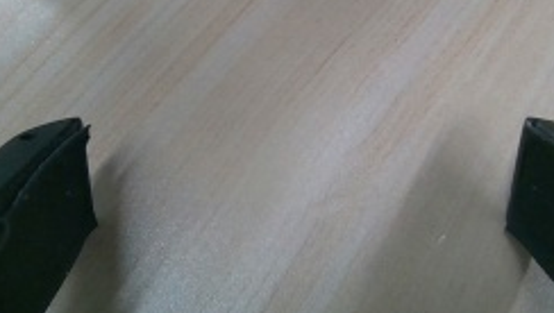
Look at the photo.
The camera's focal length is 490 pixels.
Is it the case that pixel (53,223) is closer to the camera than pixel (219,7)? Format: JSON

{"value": true}

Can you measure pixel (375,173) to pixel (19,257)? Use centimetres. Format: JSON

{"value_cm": 7.0}

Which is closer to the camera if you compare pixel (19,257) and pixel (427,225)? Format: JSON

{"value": "pixel (19,257)"}

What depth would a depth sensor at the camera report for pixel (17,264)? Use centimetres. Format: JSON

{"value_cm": 6.5}

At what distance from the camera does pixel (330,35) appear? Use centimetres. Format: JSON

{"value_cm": 12.1}

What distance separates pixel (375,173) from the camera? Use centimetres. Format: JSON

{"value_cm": 10.7}

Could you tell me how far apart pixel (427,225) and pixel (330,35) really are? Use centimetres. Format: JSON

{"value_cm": 5.0}

